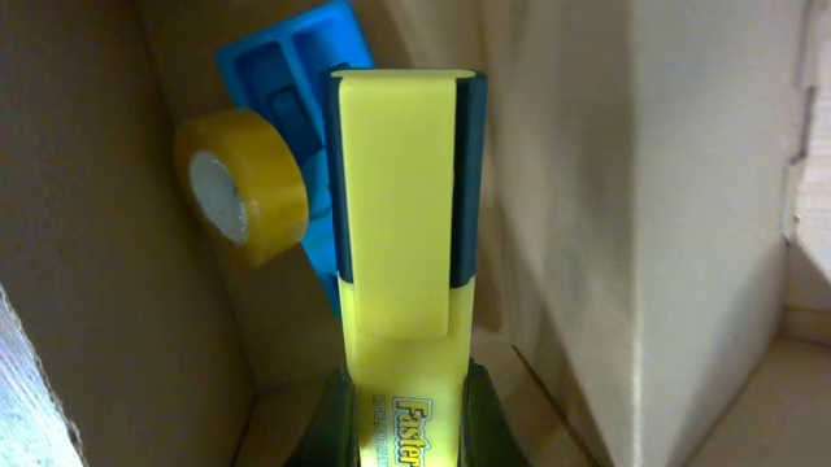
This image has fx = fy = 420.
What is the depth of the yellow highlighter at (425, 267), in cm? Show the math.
Real span ≈ 2.3 cm
Opposite edges: (339, 267), (474, 267)
Span in the image = 474 − 339 = 135 px
Distance from the camera = focal length × real span / span in the image = 420 × 2.3 / 135 = 7.2 cm
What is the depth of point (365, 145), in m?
0.064
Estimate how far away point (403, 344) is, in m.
0.077
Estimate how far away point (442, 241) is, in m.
0.069
